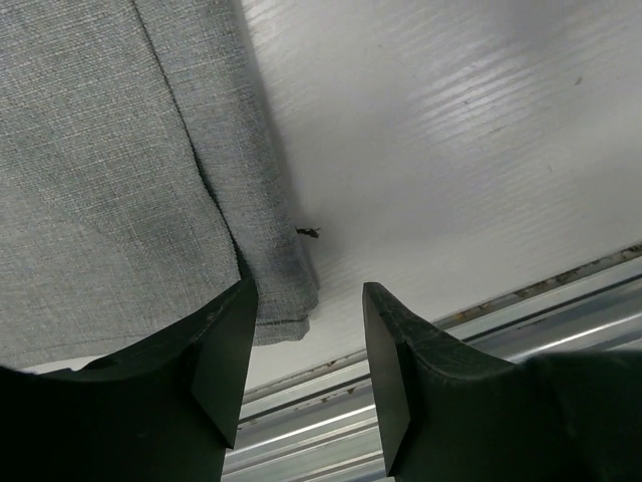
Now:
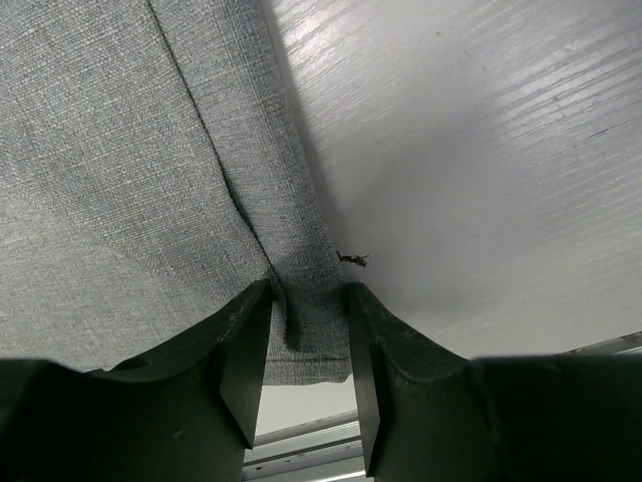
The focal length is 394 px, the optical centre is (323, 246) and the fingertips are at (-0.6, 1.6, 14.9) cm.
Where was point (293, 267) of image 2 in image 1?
[258, 237]
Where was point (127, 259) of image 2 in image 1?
[96, 234]
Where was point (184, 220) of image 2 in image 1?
[153, 197]
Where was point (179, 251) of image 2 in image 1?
[148, 226]
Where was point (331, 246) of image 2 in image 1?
[290, 218]
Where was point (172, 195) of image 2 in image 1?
[143, 173]
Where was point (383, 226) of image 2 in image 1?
[333, 202]
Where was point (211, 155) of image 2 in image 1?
[184, 137]
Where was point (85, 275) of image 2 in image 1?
[45, 253]
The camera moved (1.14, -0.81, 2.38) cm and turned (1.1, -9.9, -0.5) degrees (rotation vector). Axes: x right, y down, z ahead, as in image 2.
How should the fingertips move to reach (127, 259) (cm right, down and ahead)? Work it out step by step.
Same point in image 1: (96, 234)
Lens distortion: small
With the camera's turn undone = (96, 234) rotated by (-1.1, 9.9, 0.5) degrees = (179, 241)
Disparity in x = 179 - 127 = 52 px
Pixels from centre = 179 - 323 = -144 px
Depth = (focal length * move right - pixels from centre * move ahead) / disparity = (394 * 1.14 - (-144) * 2.38) / 52 = (449.16 - (-342.72)) / 52 = 791.88 / 52 = 15.2 cm
Right of the camera = (x - centre x) * depth / focal length = (127 - 323) * 15.2 / 394 = -7.6 cm
Down from the camera = (y - centre y) * depth / focal length = (259 - 246) * 15.2 / 394 = 0.5 cm
Offset = (right, down, depth) - fingertips = (-7.6, 0.5, 15.2) - (-0.6, 1.6, 14.9) = (-7.0, -1.1, 0.3) cm
Between the fingers? no
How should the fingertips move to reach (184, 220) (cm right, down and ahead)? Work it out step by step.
Same point in image 1: (153, 197)
Lens distortion: small
With the camera's turn undone = (153, 197) rotated by (-1.1, 9.9, 0.5) degrees = (229, 206)
Disparity in x = 229 - 184 = 45 px
Pixels from centre = 229 - 323 = -94 px
Depth = (focal length * move right - pixels from centre * move ahead) / disparity = (394 * 1.14 - (-94) * 2.38) / 45 = (449.16 - (-223.72)) / 45 = 672.88 / 45 = 15.0 cm
Right of the camera = (x - centre x) * depth / focal length = (184 - 323) * 15.0 / 394 = -5.3 cm
Down from the camera = (y - centre y) * depth / focal length = (220 - 246) * 15.0 / 394 = -1.0 cm
Offset = (right, down, depth) - fingertips = (-5.3, -1.0, 15.0) - (-0.6, 1.6, 14.9) = (-4.7, -2.6, 0.1) cm
Between the fingers? no
